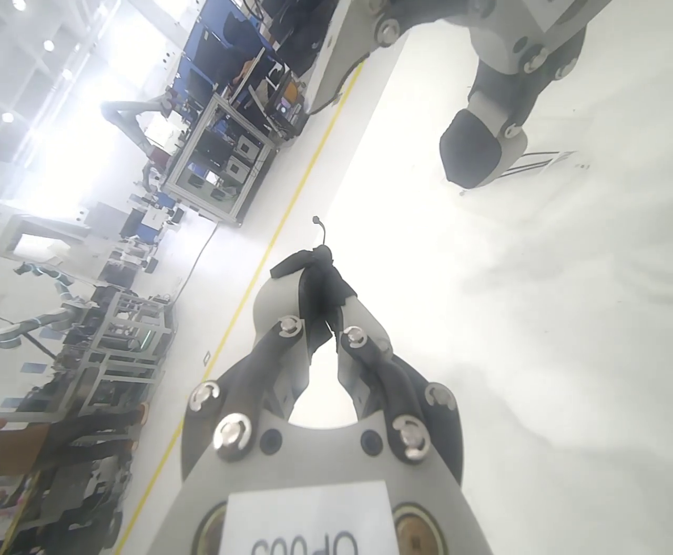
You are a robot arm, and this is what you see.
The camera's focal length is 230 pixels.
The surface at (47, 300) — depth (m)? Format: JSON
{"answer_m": 3.149}
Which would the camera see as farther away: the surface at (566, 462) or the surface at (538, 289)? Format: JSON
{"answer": "surface at (538, 289)"}
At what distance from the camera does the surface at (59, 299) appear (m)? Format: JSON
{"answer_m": 3.219}
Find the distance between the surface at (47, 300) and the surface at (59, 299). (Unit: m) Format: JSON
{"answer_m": 0.109}
